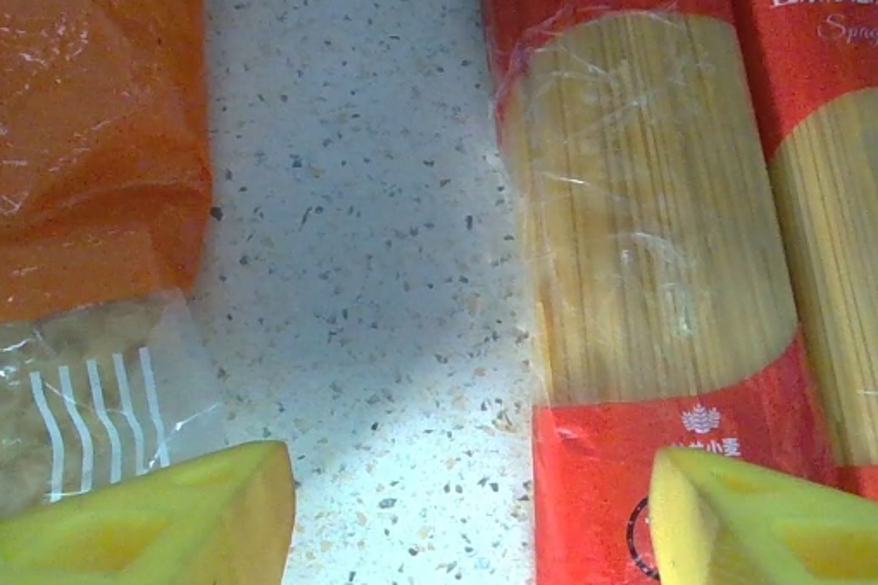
The orange bag located at (47,47) sideways from the fingers: how far in meters? Answer: Best guess: 0.099 meters to the left.
What's the depth of the orange bag located at (47,47) in this frame in meters? Answer: Roughly 0.155 meters from the viewpoint.
Would you say the end effector should go up or down, in its camera view, to point directly at the orange bag located at (47,47)? Answer: Move the hand up.
